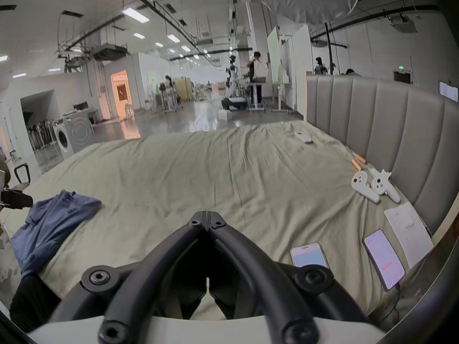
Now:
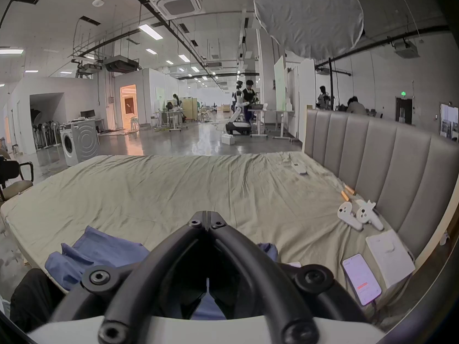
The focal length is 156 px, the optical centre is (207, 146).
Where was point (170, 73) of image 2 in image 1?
[160, 55]
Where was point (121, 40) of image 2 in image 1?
[107, 28]
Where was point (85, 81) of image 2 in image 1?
[74, 74]
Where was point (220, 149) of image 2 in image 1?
[218, 125]
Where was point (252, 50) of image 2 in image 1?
[243, 25]
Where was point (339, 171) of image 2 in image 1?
[346, 139]
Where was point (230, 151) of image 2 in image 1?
[228, 126]
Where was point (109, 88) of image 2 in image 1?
[100, 77]
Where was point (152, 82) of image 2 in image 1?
[143, 66]
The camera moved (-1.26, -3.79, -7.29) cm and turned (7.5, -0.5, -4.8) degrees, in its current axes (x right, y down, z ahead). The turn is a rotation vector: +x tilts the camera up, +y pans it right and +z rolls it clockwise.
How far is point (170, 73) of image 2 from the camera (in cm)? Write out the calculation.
Match in image 1: (160, 55)
Lens distortion: too large to triangulate
Depth by eye ≈ 737.3 cm
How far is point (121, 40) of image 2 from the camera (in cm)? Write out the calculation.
Match in image 1: (107, 28)
Lens distortion: too large to triangulate
Depth by eye ≈ 561.5 cm
